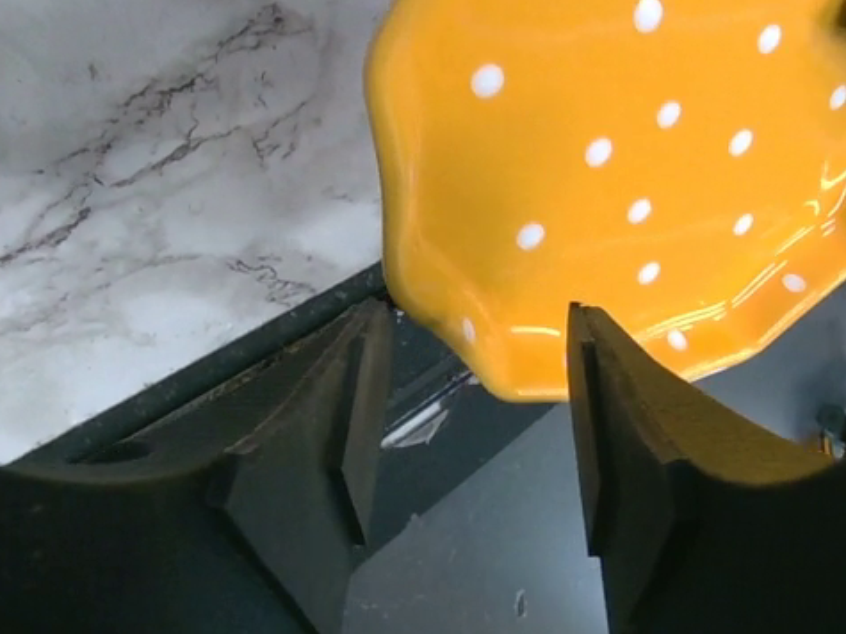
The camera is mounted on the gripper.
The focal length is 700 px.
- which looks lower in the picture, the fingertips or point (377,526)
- point (377,526)
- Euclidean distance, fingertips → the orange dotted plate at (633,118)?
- 6.8 centimetres
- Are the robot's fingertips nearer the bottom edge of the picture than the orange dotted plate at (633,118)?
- yes
